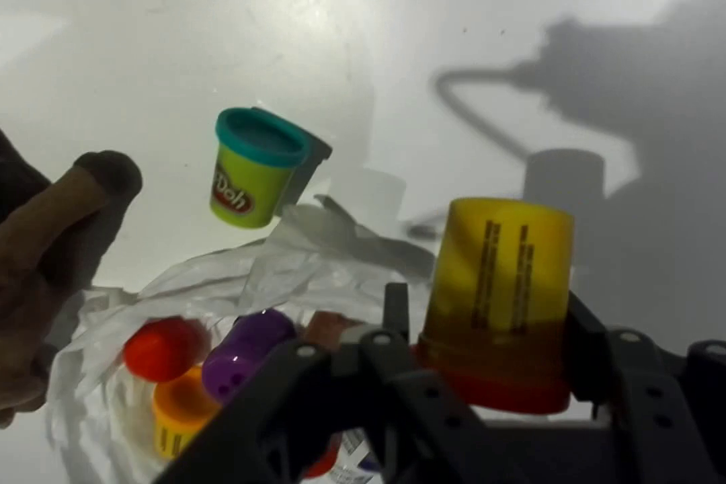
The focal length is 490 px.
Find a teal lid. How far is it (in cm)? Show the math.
Location: (254, 132)
Endpoints: (217, 118), (307, 157)
Span in the image = sqrt((307 - 217)^2 + (157 - 118)^2) = 98 px
True span: about 5.1 cm
Depth = focal length * true span / span in the image = 490 * 5.1 / 98 = 25.5 cm
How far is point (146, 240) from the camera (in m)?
0.34
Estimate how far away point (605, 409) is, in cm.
11.2
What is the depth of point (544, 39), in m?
0.26
